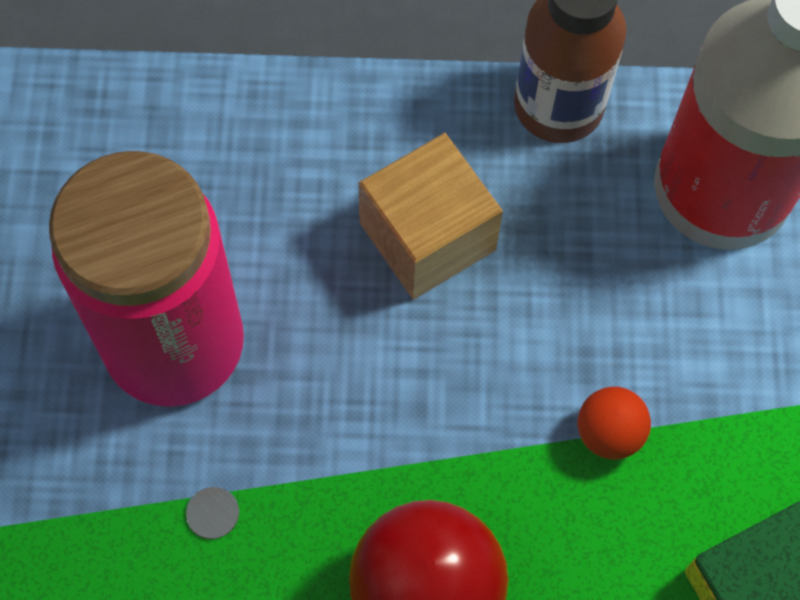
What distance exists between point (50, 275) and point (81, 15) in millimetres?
388

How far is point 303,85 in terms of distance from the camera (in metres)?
0.76

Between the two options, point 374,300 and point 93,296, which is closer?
point 93,296

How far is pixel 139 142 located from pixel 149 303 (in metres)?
0.18

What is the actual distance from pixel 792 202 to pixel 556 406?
5.67 inches

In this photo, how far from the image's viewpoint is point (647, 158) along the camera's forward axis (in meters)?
0.74

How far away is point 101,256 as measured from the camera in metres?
0.57

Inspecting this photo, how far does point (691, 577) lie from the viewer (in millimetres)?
658

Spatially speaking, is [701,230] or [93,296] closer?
[93,296]

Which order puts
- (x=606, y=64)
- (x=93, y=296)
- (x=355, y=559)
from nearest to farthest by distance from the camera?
(x=93, y=296) < (x=355, y=559) < (x=606, y=64)

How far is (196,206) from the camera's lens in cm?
57.7

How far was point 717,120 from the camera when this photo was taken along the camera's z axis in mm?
631

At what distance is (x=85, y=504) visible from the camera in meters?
0.68

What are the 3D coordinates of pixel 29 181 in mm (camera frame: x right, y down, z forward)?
(-181, -58, 734)

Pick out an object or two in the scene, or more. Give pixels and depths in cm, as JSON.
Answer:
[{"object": "ball", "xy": [614, 423], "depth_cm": 65.9}, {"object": "cube", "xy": [429, 215], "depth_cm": 67.7}]

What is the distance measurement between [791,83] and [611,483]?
19.7 centimetres

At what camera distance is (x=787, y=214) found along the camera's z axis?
71.1cm

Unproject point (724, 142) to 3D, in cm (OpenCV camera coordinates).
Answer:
(13.8, -6.7, 63.9)
